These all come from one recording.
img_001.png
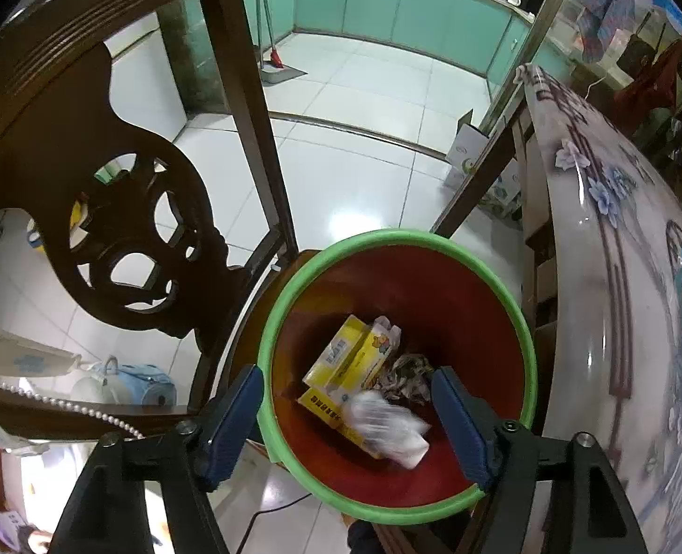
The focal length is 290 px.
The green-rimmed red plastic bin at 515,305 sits 229 millimetres from the camera.
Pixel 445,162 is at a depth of 1221 millimetres.
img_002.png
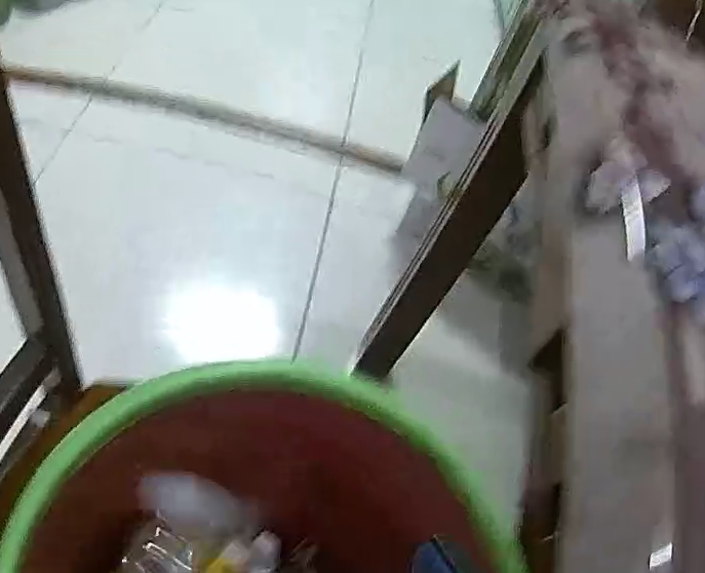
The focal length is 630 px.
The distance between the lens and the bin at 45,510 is 229 millimetres.
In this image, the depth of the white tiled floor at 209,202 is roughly 1224 millimetres.
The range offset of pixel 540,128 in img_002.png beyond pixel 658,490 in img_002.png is 268 millimetres.
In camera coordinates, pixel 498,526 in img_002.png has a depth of 280 millimetres.
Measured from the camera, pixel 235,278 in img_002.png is 1133 millimetres away.
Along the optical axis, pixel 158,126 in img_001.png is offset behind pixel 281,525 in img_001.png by 399 millimetres.
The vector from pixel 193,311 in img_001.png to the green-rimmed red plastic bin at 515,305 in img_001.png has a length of 337 millimetres.
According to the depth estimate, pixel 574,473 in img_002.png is 260 millimetres from the camera.
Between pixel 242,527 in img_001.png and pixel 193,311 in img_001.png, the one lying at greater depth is pixel 242,527 in img_001.png.
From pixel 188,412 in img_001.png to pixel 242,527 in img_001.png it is 666 millimetres.
